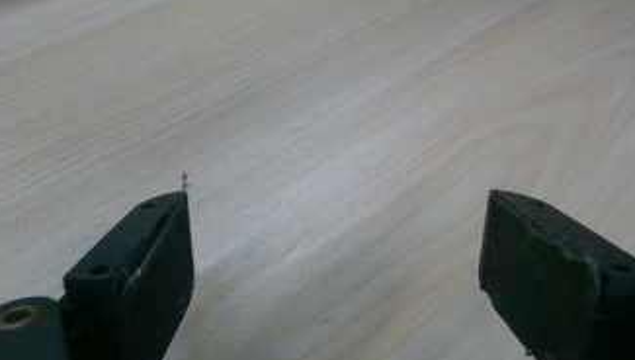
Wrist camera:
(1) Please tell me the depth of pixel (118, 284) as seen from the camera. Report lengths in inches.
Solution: 2.4
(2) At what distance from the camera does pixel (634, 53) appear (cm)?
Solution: 18.2
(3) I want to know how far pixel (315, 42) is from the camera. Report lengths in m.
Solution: 0.162
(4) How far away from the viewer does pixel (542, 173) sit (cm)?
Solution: 14.9
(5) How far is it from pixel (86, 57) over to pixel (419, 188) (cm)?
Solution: 12.3
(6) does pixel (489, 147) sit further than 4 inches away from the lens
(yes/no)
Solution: Yes.
